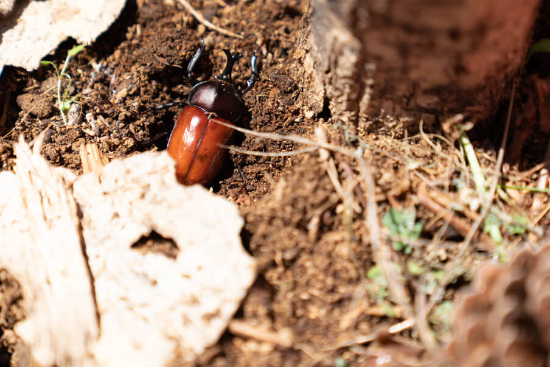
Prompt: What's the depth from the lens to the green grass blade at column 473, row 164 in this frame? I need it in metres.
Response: 0.144 metres

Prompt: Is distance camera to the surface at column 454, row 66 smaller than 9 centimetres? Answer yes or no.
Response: no

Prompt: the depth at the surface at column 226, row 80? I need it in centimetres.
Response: 21.2 centimetres

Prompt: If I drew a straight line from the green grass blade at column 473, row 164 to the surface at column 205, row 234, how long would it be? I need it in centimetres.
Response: 8.0 centimetres

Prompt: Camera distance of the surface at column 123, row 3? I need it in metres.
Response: 0.199 metres

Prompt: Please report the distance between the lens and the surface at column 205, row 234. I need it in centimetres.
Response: 13.6 centimetres

